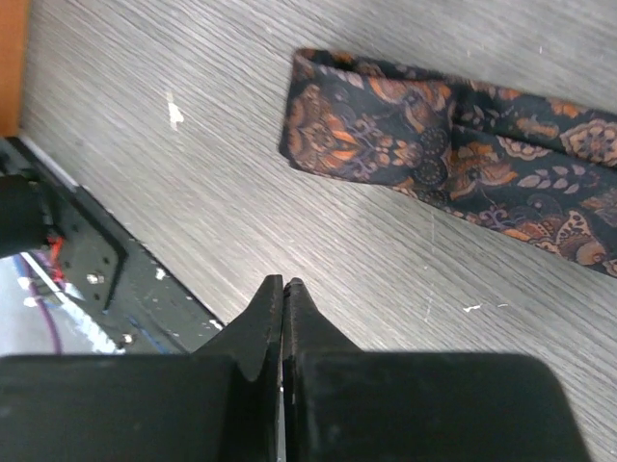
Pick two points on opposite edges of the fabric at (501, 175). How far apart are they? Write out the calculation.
Actual size ≈ 5.0 cm
Opposite edges: (484, 226), (530, 94)
Size in the image = √((530 − 484)² + (226 − 94)²) = 140 px
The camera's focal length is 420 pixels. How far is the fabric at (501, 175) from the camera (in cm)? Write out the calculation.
Depth = focal length × actual size / size in the image = 420 × 5.0 / 140 = 15.0 cm
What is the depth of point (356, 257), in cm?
20.5
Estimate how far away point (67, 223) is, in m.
0.324
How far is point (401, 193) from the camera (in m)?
0.184
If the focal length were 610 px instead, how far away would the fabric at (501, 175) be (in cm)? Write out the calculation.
Depth = focal length × actual size / size in the image = 610 × 5.0 / 140 = 21.8 cm
